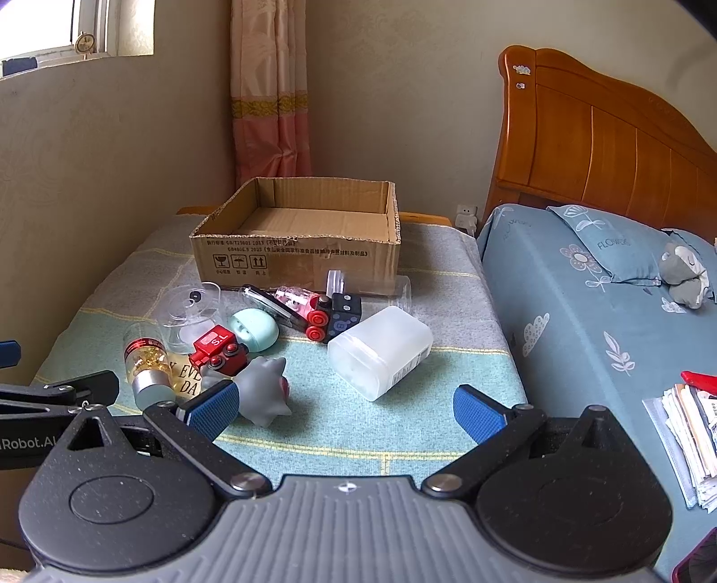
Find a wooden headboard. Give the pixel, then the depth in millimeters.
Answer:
(605, 148), 868 millimeters

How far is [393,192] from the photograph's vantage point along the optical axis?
1.650 ft

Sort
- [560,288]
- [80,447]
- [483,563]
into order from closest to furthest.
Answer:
1. [483,563]
2. [80,447]
3. [560,288]

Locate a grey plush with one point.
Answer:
(684, 274)

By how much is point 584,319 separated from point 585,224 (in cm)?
46.0

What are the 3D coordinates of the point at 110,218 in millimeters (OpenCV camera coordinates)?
(-432, -164, 485)

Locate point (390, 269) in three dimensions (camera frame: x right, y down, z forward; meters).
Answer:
(0.049, -0.044, 0.380)

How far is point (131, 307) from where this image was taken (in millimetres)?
378

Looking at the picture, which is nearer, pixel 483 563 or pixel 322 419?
pixel 483 563

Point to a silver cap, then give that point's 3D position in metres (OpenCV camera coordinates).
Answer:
[153, 390], at (-0.166, 0.070, 0.247)

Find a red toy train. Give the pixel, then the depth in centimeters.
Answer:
[218, 348], 29.9 centimeters

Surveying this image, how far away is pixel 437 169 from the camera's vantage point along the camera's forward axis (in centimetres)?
119.6

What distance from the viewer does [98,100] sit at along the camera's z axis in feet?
1.187

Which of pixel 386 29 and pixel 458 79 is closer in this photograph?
pixel 386 29

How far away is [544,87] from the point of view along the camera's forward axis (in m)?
0.827

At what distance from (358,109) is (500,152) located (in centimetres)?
53.6

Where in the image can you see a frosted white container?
(381, 350)

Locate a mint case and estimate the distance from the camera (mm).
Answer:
(253, 330), 330 mm

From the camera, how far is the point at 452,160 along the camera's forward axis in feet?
3.823

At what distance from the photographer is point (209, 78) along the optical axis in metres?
0.699

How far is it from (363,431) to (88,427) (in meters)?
0.231

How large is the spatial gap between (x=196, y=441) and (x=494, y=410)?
0.088 metres

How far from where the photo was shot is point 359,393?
0.987ft
